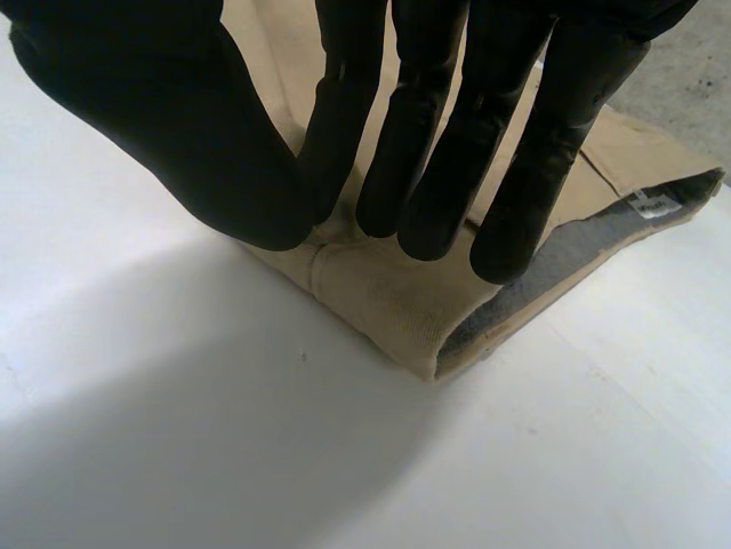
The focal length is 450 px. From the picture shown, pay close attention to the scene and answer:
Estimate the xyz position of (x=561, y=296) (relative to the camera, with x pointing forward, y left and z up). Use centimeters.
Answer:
(19.4, -8.7, -1.1)

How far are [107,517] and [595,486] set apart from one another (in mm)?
125

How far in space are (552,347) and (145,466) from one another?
0.137 m

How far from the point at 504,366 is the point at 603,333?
63 millimetres

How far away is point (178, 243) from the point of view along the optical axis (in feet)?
0.459

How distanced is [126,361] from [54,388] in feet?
0.051

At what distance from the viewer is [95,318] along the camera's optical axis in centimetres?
11.5

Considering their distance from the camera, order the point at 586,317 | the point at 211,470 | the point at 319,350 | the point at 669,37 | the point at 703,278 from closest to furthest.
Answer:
the point at 211,470 < the point at 319,350 < the point at 586,317 < the point at 703,278 < the point at 669,37

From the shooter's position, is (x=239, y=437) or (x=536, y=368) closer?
(x=239, y=437)

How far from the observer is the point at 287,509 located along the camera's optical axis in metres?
0.098

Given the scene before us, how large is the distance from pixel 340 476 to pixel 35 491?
0.207 ft

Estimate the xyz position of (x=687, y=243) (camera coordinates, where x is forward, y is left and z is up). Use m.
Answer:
(0.305, -0.223, 0.019)

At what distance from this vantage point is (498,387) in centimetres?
14.2

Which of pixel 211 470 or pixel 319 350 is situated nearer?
pixel 211 470

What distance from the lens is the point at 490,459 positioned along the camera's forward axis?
122 mm

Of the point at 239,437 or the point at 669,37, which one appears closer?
the point at 239,437

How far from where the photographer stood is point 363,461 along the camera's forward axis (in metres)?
0.111

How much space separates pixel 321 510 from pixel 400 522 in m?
0.019

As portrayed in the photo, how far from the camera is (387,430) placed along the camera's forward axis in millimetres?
118

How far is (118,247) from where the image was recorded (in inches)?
5.20

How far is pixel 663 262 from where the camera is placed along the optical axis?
26.3 cm

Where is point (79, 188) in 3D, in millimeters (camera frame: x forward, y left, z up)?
(147, 93, 27)

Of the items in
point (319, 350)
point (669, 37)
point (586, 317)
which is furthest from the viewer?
point (669, 37)
